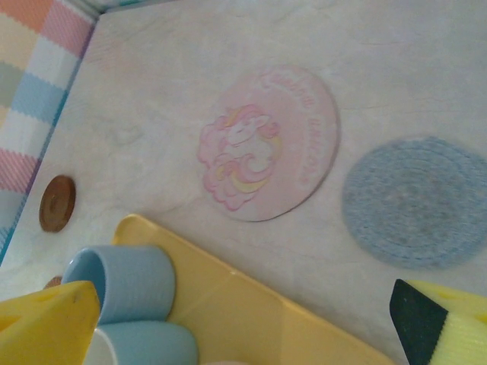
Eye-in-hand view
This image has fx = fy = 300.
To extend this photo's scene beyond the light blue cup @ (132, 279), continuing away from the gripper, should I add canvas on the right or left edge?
left
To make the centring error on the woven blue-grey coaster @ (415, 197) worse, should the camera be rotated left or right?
left
